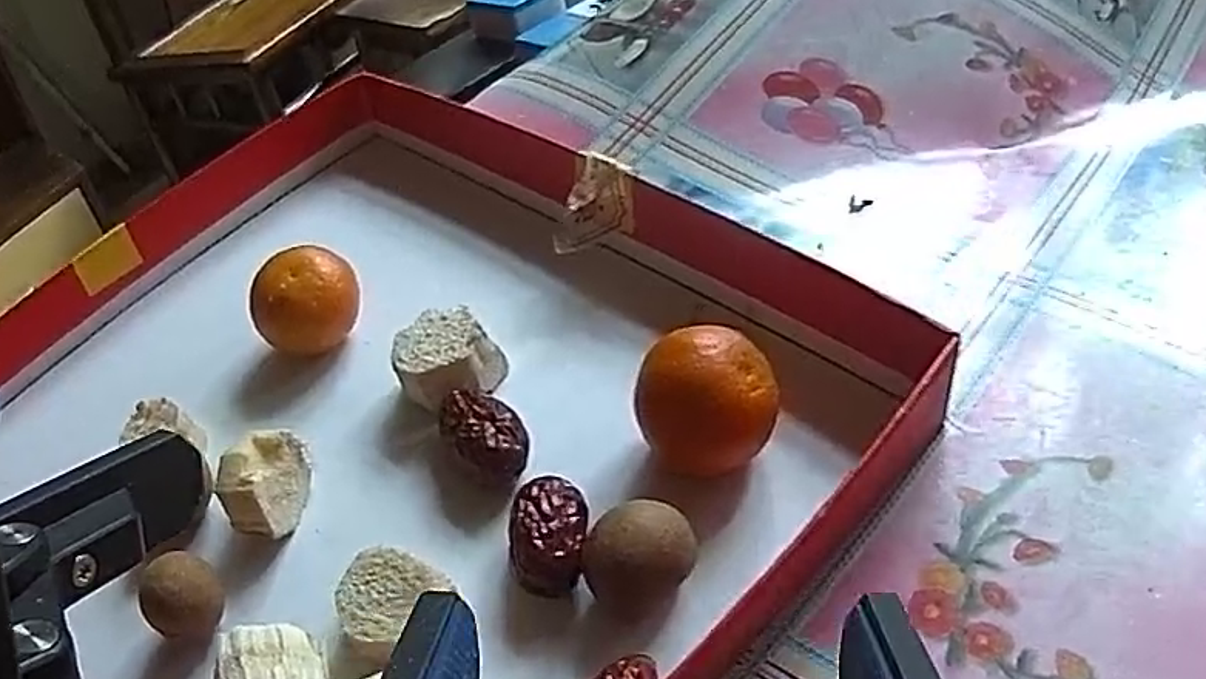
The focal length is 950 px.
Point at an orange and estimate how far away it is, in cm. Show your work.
Position in the image: (710, 394)
Edge pixels: (707, 324), (707, 476)
Size in pixels = 476 - 324 = 152 px
Actual size: about 3.5 cm
Depth = focal length * actual size / size in pixels = 950 * 3.5 / 152 = 21.9 cm
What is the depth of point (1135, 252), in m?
0.271
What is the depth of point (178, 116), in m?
1.451
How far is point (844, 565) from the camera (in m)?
0.213
